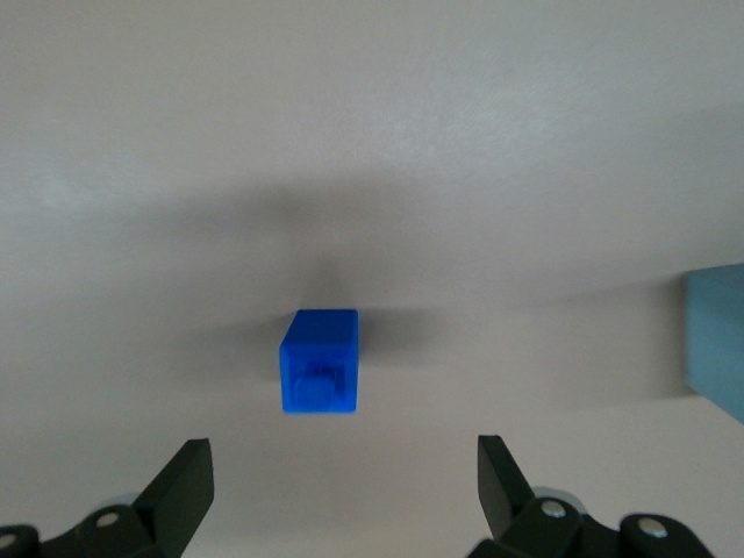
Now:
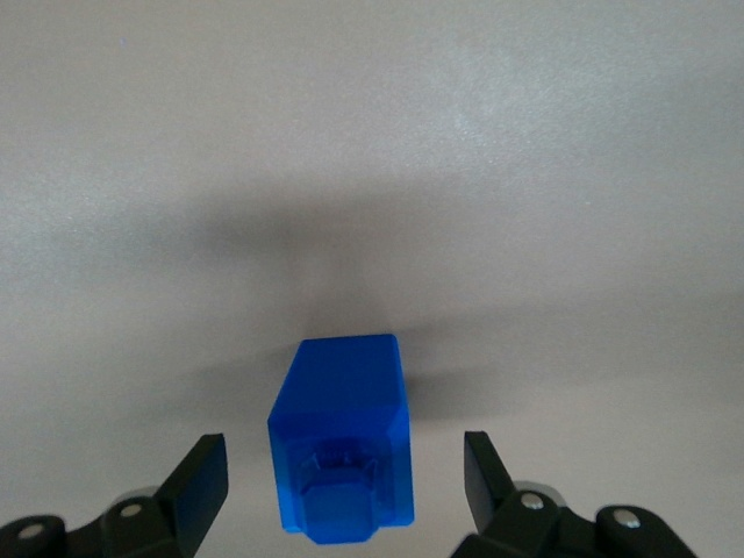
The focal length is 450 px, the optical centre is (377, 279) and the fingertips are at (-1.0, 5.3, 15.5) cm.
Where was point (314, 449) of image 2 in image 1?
[304, 364]
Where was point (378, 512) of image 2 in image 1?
[335, 399]
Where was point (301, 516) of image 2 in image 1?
[294, 396]
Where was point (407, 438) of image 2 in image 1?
[355, 363]
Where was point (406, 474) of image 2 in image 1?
[353, 382]
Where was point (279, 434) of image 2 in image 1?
[285, 352]
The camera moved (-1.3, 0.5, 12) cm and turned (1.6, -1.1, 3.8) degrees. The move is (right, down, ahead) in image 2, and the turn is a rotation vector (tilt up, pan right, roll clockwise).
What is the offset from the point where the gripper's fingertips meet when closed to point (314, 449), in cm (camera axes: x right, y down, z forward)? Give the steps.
In image 1: (304, 364)
Lens distortion: small
Corrected for the turn = (304, 364) rotated by (-1.6, 1.1, -3.8) degrees = (319, 381)
Shift in y = 381 - 449 = -68 px
Pixels from centre = 381 - 279 = 102 px
Depth = (focal length * move down - pixels from centre * move ahead) / shift = (450 * 0.5 - 102 * 12) / (-68) = (225 - 1224) / (-68) = -999 / (-68) = 14.7 cm
Right of the camera = (x - centre x) * depth / focal length = (314 - 377) * 14.7 / 450 = -2.1 cm
Down from the camera = (y - centre y) * depth / focal length = (449 - 279) * 14.7 / 450 = 5.6 cm
From the fingertips = (right, down, depth) - fingertips = (-2.1, 5.6, 14.7) - (-1.0, 5.3, 15.5) = (-1.1, 0.3, -0.8) cm
Would the fingertips close on that exact spot? yes
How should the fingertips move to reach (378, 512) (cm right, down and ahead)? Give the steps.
In image 1: (335, 399)
Lens distortion: small
Corrected for the turn = (335, 399) rotated by (-1.6, 1.1, -3.8) degrees = (352, 415)
Shift in y = 415 - 512 = -97 px
Pixels from centre = 415 - 279 = 136 px
Depth = (focal length * move down - pixels from centre * move ahead) / shift = (450 * 0.5 - 136 * 12) / (-97) = (225 - 1632) / (-97) = -1407 / (-97) = 14.5 cm
Right of the camera = (x - centre x) * depth / focal length = (378 - 377) * 14.5 / 450 = 0.0 cm
Down from the camera = (y - centre y) * depth / focal length = (512 - 279) * 14.5 / 450 = 7.5 cm
From the fingertips = (right, down, depth) - fingertips = (0.0, 7.5, 14.5) - (-1.0, 5.3, 15.5) = (1.0, 2.2, -1.0) cm
Would the fingertips close on that exact spot? no
